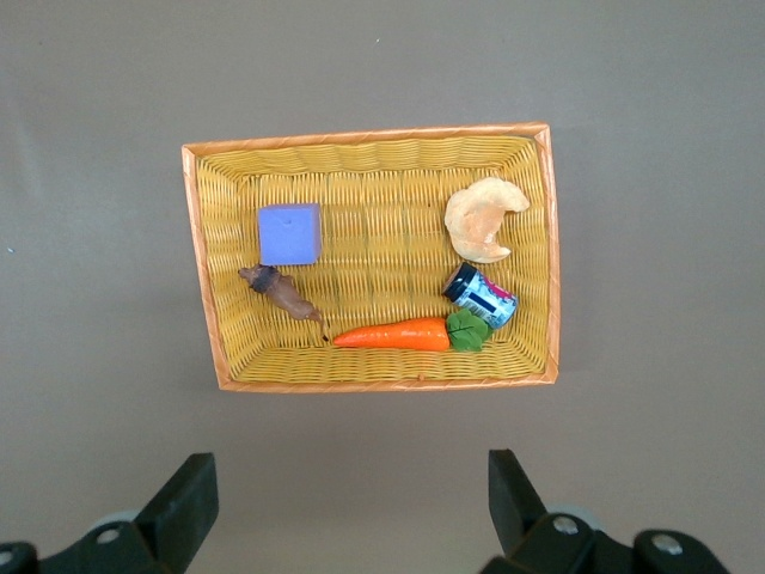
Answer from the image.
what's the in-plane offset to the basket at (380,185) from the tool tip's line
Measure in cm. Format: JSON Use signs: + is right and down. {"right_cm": 0.9, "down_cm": -13.5}
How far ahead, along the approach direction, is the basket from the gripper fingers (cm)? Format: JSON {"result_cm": 39.9}
